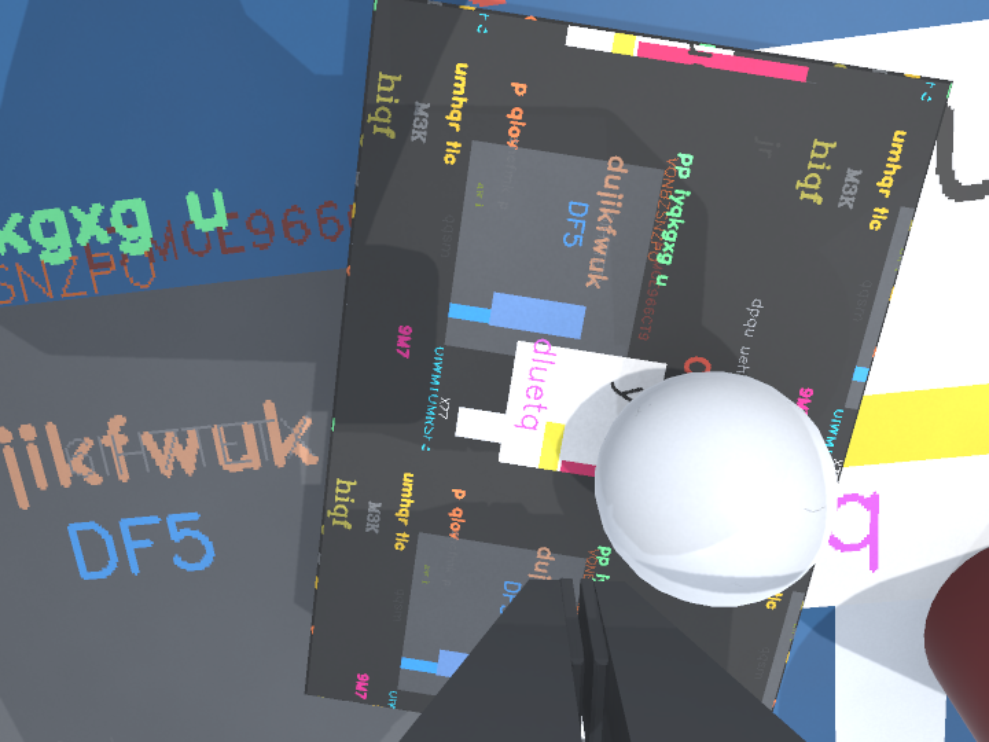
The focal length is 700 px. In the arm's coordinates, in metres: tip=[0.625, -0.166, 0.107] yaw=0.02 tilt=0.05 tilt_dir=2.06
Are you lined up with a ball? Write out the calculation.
Ball: pixel (716, 488)
Where the gripper would land: (558, 489)
Error right in the picture ~ 0.021 m
Error up in the picture ~ 0.017 m
Picture right, in the arm's axes = (cos(yaw), sin(yaw)) = (cos(0.02), sin(0.02)) = (1.000, 0.020)
Picture up, in the arm's axes = (-sin(yaw), cos(yaw)) = (-0.020, 1.000)
Move = error right * picture right + error up * picture up = 0.021 * (1.000, 0.020) + 0.017 * (-0.020, 1.000) = (0.021, 0.017) m
Goal = tip + move = (0.625, -0.166) + (0.021, 0.017) = (0.646, -0.149) m
Length of the move = sqrt(0.021**2 + 0.017**2) = 0.027 m
Lined up (within 0.02 m)? 0.027 >= 0.02, so no
